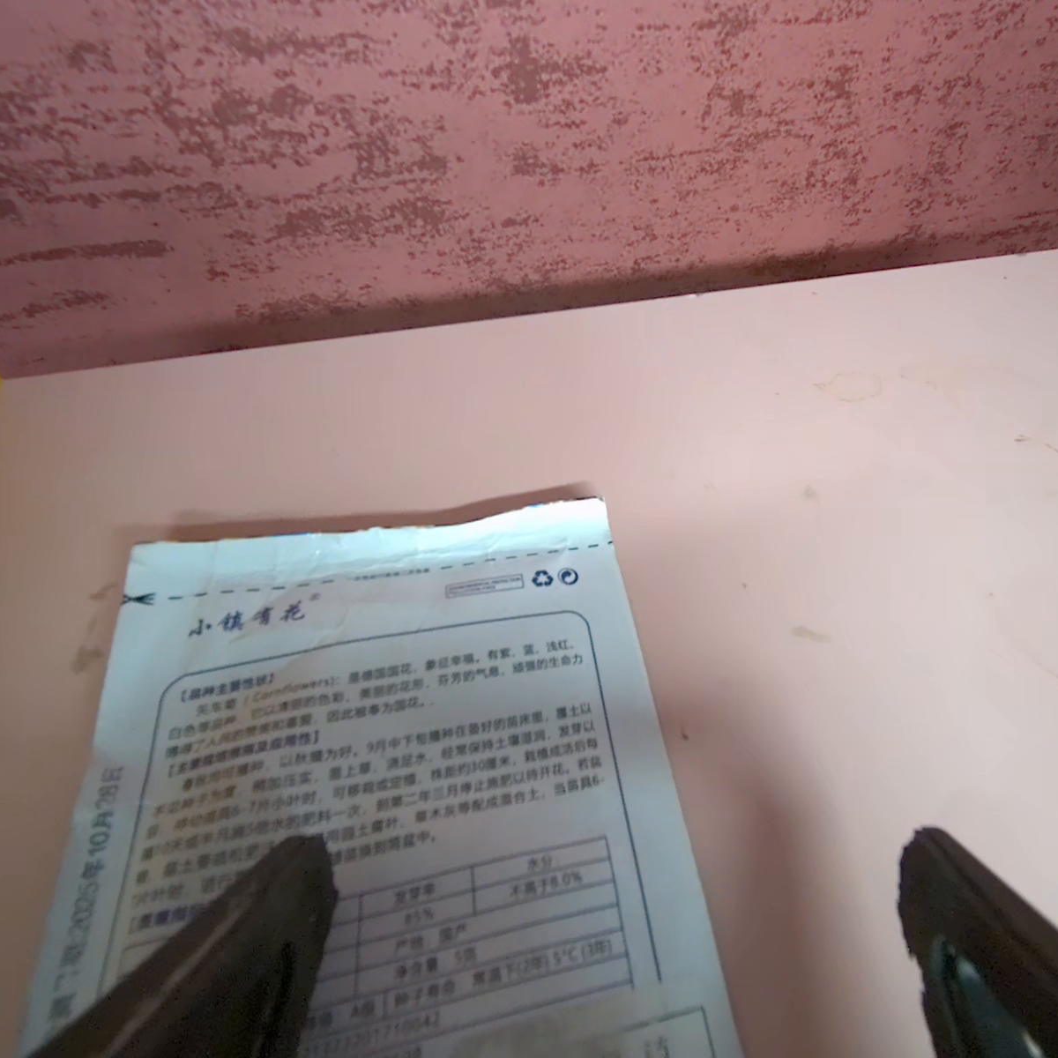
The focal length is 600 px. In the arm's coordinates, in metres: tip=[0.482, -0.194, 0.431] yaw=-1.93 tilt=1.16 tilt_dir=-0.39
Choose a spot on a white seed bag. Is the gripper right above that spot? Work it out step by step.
White seed bag: at (378, 716)
Spot straight below the gripper: (610, 872)
Offset right in the picture: about -0.044 m
Offset up in the picture: about 0.024 m
Picture right, in the arm's axes = (cos(yaw), sin(yaw)) = (cos(-1.93), sin(-1.93)) = (-0.352, -0.936)
Picture up, in the arm's axes = (-sin(yaw), cos(yaw)) = (0.936, -0.352)
Move = offset right * picture right + offset up * picture up = -0.044 * (-0.352, -0.936) + 0.024 * (0.936, -0.352) = (0.038, 0.033) m
Goal = tip + move = (0.482, -0.194) + (0.038, 0.033) = (0.520, -0.161) m
Length of the move = sqrt(0.038^2 + 0.033^2) = 0.050 m
Lined up (within 0.02 m)? 0.050 >= 0.02, so no
